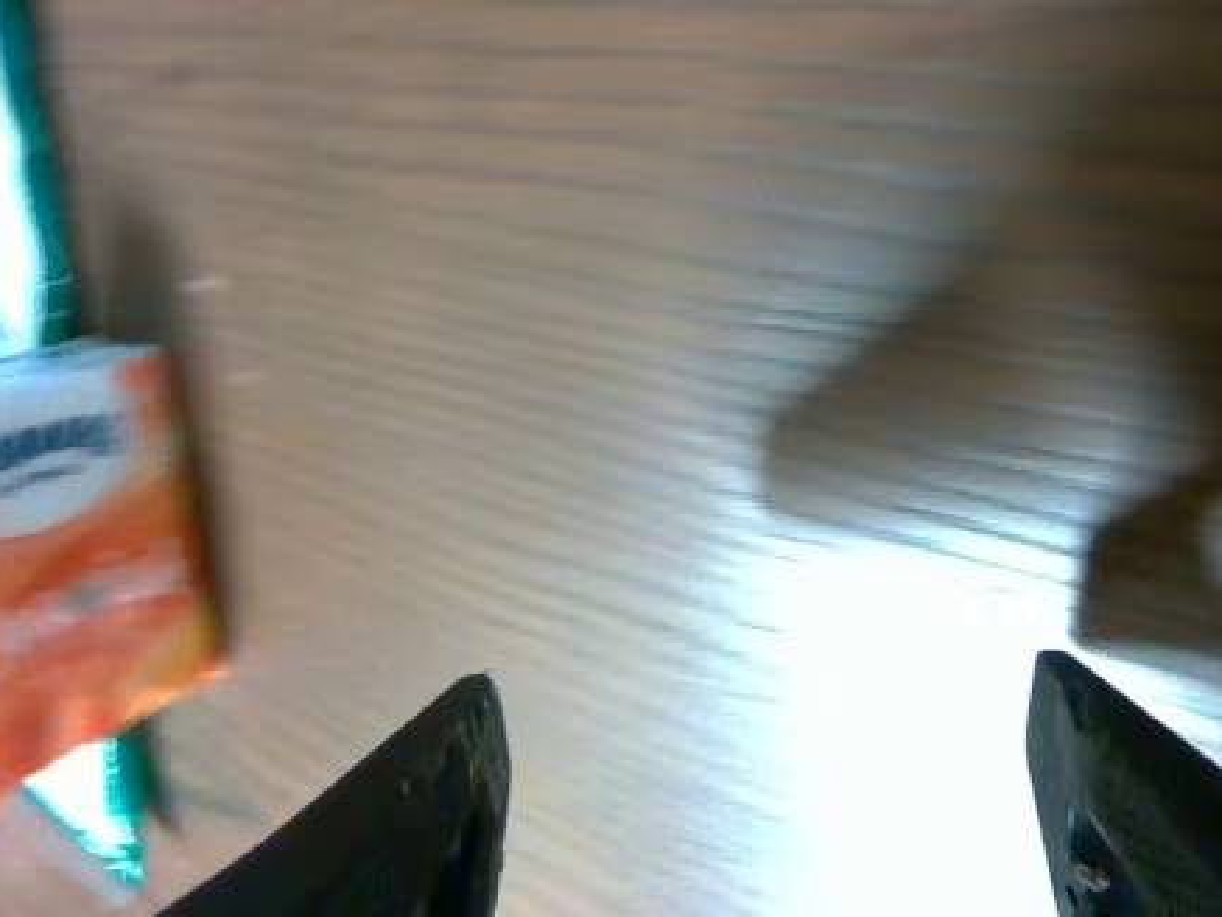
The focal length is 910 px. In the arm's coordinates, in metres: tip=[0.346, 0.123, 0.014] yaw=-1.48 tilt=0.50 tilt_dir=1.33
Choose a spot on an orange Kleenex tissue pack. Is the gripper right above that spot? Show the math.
Orange Kleenex tissue pack: at (34, 585)
Going straight down, the gripper lands at: (842, 625)
Gap right in the image ≈ -0.138 m
Gap up in the image ≈ -0.013 m, ignoring height (the point only appears above the landing spot because of the viewpoint)
Image right, in the arm's axes = (cos(yaw), sin(yaw)) = (cos(-1.48), sin(-1.48)) = (0.091, -0.996)
Image up, in the arm's axes = (-sin(yaw), cos(yaw)) = (0.996, 0.091)
Move = gap right × image right + gap up × image up = -0.138 × (0.091, -0.996) + (-0.013) × (0.996, 0.091) = (-0.026, 0.136) m
Goal = tip + move = (0.346, 0.123) + (-0.026, 0.136) = (0.320, 0.259) m
Distance to move = √((-0.026)² + 0.136²) = 0.138 m
Lined up (within 0.02 m)? 0.138 ≥ 0.02, so no
